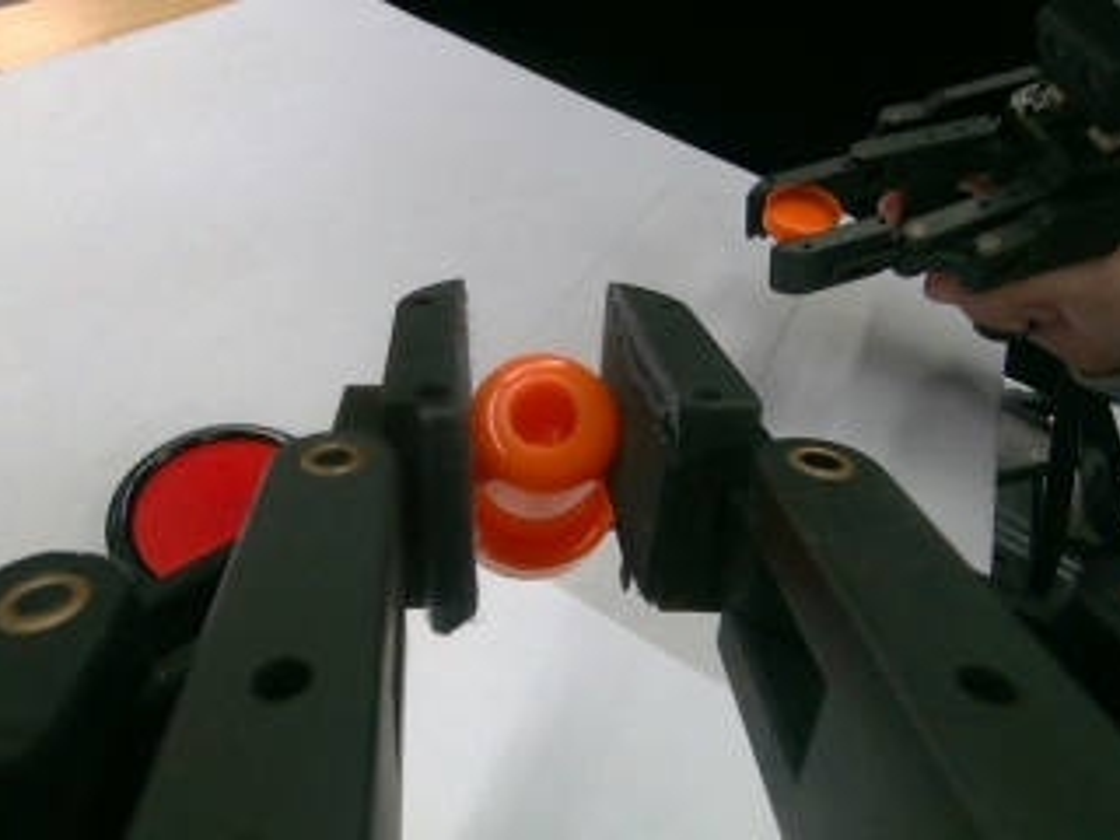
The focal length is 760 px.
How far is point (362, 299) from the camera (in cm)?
31.4
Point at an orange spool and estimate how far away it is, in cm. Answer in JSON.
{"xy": [540, 404], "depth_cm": 10.2}
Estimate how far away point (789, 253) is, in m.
0.27
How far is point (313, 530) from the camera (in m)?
0.07
